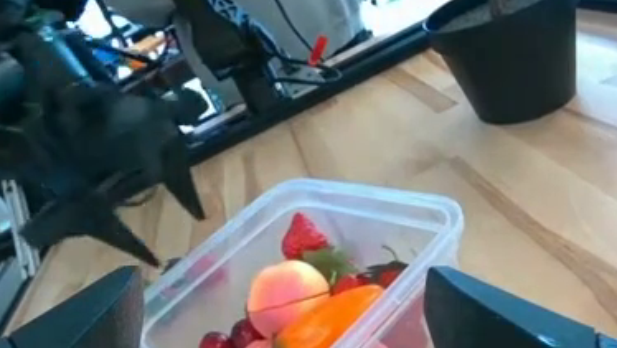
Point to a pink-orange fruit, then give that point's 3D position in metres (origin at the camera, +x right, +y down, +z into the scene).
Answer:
[284,291], at (-0.015, 0.069, 0.314)

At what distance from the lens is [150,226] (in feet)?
2.071

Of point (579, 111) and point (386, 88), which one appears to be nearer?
point (579, 111)

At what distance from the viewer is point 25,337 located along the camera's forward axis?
6.8 cm

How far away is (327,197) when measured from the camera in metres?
0.370

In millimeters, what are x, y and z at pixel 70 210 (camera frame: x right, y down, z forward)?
(-177, 27, 381)

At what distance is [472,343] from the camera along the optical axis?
0.092 metres

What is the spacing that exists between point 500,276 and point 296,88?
1.578 ft

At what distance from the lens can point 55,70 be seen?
36.1 centimetres

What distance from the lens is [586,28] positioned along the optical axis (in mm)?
599

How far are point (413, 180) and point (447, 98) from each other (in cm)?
15.6

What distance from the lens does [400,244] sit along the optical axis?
0.330 meters

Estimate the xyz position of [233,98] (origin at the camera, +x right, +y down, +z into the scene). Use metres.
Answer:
(-0.114, -0.113, 0.802)

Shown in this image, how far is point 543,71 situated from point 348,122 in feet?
0.785

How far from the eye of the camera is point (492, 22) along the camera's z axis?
1.420ft

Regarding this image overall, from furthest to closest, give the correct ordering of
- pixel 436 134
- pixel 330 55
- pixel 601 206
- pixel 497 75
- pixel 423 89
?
1. pixel 330 55
2. pixel 423 89
3. pixel 436 134
4. pixel 497 75
5. pixel 601 206

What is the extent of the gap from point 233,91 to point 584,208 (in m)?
0.544

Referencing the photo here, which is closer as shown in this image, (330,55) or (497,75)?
(497,75)
